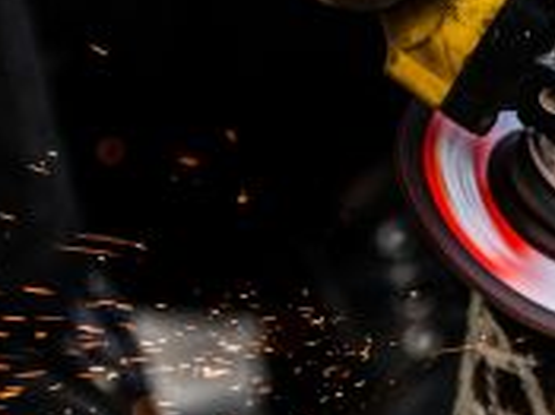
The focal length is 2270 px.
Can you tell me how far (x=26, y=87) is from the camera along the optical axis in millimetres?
1692

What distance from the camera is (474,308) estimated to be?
1.40 m

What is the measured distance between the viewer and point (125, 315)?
190 cm

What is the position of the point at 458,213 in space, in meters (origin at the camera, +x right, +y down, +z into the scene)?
(0.11, 0.00, 1.34)

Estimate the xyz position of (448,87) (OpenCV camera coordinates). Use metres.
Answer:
(0.10, -0.07, 1.29)

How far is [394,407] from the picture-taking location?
2.16 meters

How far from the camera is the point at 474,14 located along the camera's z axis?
4.13 feet

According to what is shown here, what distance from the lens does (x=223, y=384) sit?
2.42m

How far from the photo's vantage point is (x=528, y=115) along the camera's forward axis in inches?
51.2

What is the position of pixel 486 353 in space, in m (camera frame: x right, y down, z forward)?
(0.13, 0.09, 1.41)

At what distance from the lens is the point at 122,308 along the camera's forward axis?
189 centimetres

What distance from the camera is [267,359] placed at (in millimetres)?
2146
